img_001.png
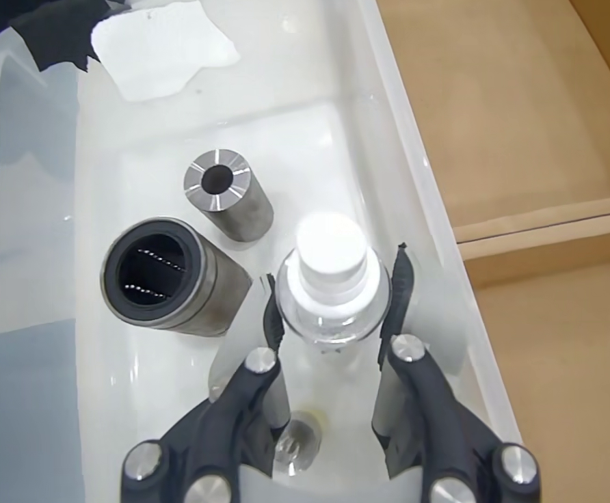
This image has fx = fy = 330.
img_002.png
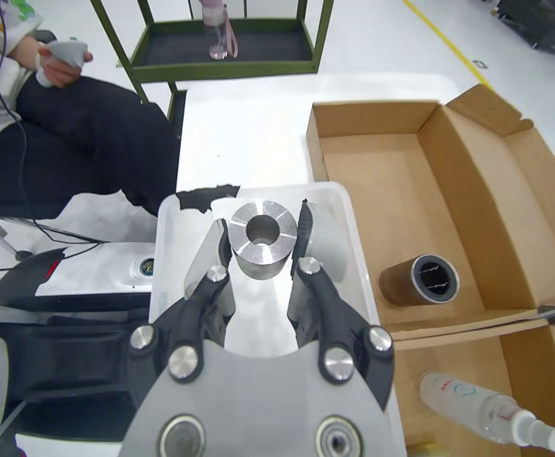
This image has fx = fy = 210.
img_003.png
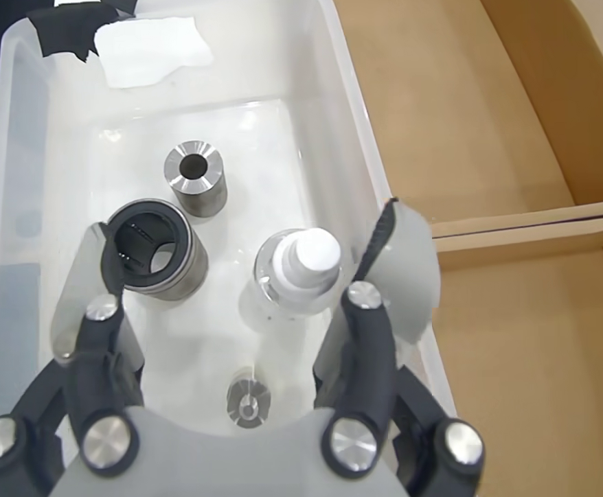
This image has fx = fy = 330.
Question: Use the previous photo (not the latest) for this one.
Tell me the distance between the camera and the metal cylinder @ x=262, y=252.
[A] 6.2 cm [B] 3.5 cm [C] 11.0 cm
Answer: [C]

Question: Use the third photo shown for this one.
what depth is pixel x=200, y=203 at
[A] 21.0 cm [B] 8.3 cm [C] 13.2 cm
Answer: [A]

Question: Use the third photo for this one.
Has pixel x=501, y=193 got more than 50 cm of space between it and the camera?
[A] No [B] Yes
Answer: [A]

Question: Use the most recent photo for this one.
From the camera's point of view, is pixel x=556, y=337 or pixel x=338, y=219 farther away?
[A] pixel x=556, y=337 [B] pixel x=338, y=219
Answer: [A]

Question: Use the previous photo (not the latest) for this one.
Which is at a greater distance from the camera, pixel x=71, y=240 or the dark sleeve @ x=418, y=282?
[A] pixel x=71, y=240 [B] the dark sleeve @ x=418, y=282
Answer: [A]

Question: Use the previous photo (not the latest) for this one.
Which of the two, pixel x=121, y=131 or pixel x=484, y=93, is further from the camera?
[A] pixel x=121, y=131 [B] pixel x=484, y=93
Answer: [A]

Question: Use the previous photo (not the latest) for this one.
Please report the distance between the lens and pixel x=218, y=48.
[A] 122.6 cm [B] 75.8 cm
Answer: [B]

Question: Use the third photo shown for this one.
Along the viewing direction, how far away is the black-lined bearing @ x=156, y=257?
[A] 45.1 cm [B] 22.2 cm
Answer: [B]

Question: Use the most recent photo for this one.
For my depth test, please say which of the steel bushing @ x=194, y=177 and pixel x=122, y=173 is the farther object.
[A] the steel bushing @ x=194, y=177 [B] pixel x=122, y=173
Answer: [B]

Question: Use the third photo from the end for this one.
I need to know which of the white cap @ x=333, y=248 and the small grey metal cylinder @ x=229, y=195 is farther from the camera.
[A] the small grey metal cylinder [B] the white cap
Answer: [A]

